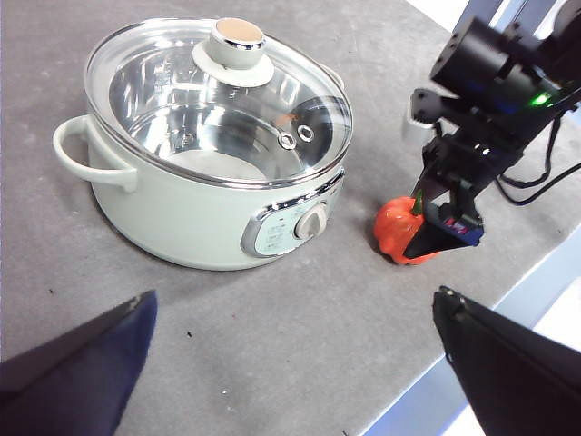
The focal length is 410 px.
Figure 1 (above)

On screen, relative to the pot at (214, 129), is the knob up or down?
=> Down
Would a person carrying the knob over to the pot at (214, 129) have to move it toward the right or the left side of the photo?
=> Left
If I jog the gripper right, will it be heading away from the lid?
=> Yes
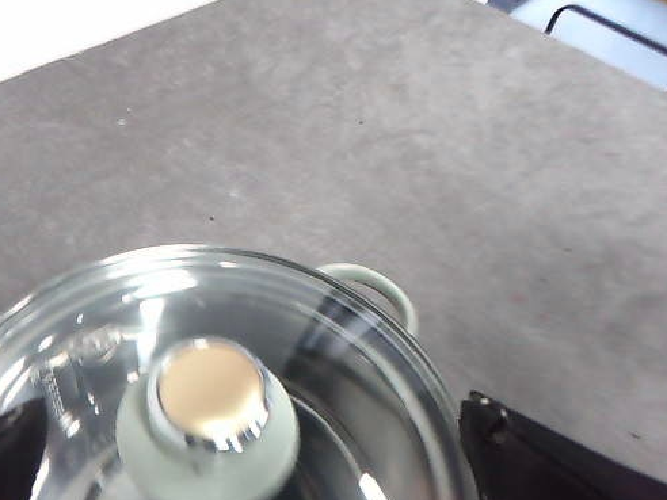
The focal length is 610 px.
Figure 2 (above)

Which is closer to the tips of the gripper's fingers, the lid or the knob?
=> The knob
